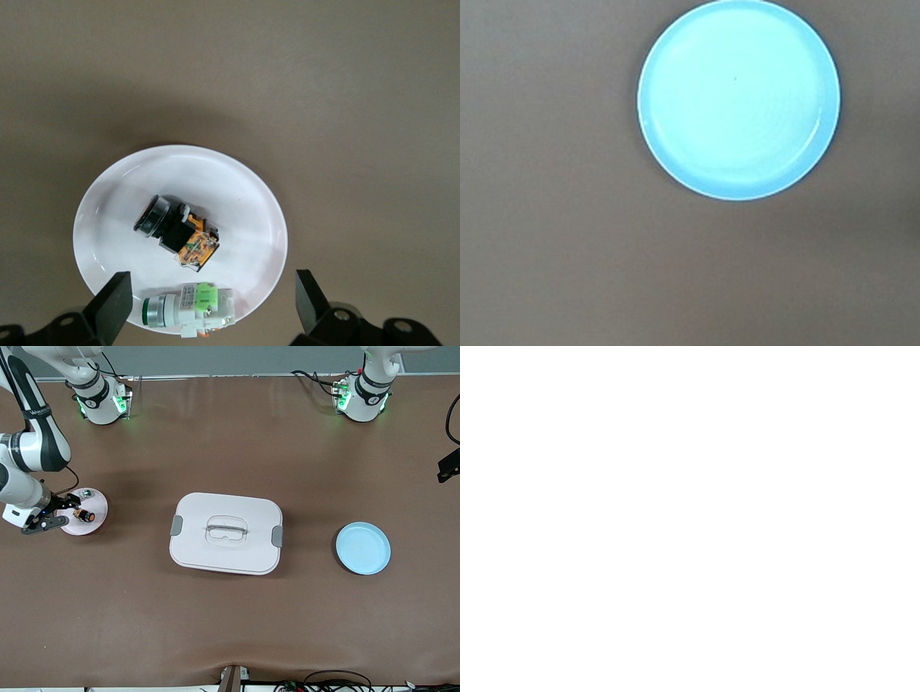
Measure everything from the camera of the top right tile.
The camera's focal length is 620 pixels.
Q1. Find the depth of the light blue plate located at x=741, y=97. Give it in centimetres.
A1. roughly 58.5 centimetres

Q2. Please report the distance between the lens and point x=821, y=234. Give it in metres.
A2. roughly 0.615 metres

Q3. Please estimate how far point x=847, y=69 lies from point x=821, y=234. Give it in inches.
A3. roughly 6.4 inches

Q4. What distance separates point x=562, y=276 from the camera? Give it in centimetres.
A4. roughly 63.0 centimetres

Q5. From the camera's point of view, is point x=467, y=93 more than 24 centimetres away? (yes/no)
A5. yes

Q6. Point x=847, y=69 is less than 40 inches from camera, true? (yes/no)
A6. yes

